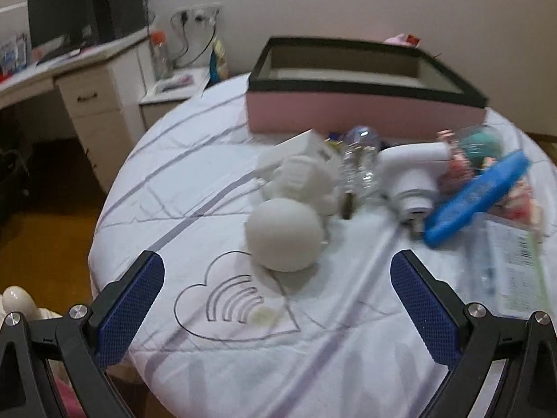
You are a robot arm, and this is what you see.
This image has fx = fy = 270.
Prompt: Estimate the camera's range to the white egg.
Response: Estimated at 5.7 inches.

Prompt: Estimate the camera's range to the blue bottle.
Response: Estimated at 5.9 inches.

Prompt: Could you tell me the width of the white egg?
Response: I'd say 1.7 inches.

